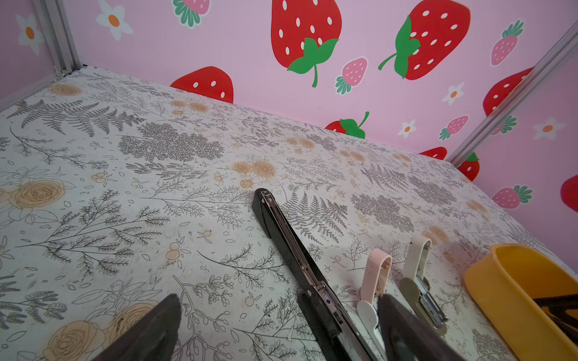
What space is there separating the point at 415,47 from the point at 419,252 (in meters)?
0.535

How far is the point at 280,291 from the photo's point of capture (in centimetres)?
22.6

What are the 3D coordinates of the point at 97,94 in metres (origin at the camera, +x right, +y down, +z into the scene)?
(-0.341, -0.166, 0.375)

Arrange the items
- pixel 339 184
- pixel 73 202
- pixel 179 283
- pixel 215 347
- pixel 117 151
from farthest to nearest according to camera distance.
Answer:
pixel 339 184 > pixel 117 151 > pixel 73 202 > pixel 179 283 > pixel 215 347

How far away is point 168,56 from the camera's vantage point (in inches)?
18.68

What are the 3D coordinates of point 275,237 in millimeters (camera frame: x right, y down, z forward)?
(-7, 57, 256)

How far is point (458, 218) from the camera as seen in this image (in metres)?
0.474

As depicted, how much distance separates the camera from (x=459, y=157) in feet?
2.529

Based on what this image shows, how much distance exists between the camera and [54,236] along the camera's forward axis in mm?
196

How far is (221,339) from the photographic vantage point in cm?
18.1

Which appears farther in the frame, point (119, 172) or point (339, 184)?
point (339, 184)

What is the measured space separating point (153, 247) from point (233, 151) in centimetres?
21.2

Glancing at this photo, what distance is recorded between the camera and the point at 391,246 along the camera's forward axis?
1.100 feet

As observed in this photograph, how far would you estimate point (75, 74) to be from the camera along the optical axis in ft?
1.301

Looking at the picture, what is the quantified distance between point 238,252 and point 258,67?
452mm

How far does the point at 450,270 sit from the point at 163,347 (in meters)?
0.425

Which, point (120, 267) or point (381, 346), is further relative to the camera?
point (381, 346)
